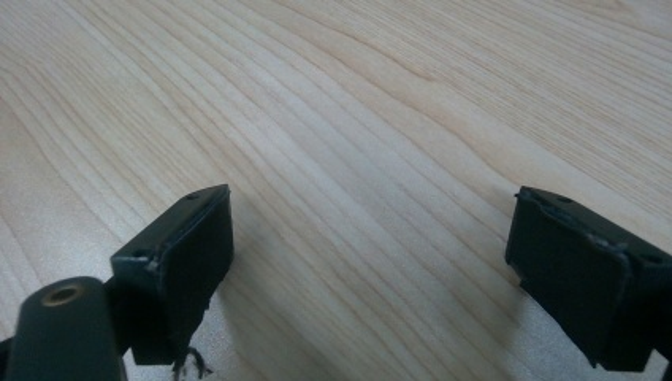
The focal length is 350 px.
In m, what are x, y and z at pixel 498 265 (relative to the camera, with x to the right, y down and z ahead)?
(0.050, 0.023, 0.104)

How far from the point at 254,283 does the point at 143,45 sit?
4.53 inches

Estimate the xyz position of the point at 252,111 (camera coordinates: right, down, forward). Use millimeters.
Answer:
(-31, -29, 130)

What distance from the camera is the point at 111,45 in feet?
0.481

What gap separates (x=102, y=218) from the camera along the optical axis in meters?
0.113

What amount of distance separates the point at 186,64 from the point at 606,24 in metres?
0.183

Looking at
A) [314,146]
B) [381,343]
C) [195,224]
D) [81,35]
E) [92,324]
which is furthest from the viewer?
[81,35]

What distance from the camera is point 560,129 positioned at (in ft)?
0.414

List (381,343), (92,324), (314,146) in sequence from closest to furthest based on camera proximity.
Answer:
(92,324) < (381,343) < (314,146)

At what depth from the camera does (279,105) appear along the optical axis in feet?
0.432

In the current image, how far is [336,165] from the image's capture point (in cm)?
12.0

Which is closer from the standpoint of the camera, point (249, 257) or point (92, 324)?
point (92, 324)

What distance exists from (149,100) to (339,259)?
0.315 feet

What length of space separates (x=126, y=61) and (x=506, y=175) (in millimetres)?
155

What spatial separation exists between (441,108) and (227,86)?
0.084m

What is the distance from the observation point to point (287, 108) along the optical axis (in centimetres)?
13.1

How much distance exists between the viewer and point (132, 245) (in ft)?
0.204

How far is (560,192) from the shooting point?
0.114 m

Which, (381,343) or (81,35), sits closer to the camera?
(381,343)

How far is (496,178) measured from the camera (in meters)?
0.117

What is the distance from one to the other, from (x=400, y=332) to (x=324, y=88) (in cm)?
9.2

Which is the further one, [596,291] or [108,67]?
[108,67]

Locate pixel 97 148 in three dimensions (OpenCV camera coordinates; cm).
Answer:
(-8.6, -1.5, 12.4)
